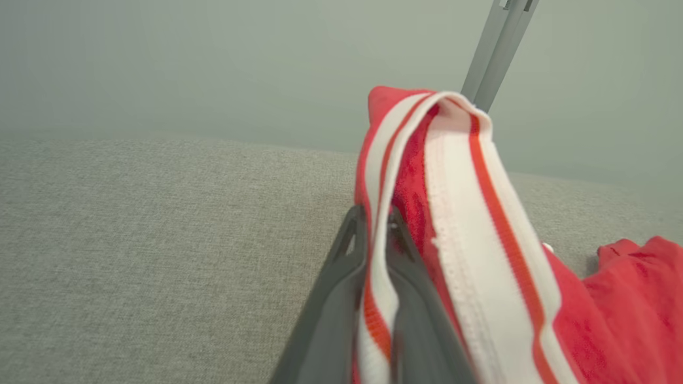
Q1. depth check: the spot at (140, 261) vs the spot at (420, 74), which is farther
A: the spot at (420, 74)
B: the spot at (140, 261)
A1. A

Q2. what's the gap in depth from the spot at (126, 299) to the spot at (57, 147)
A: 40 millimetres
B: 77 millimetres
A2. B

Q3. I'd like to know the distance between the spot at (125, 247) and the spot at (35, 229).
A: 77 millimetres
B: 52 millimetres
A3. B

Q4. What's the depth to the spot at (35, 229)?
A: 264 millimetres
B: 602 millimetres
C: 399 millimetres
D: 175 millimetres
A4. D

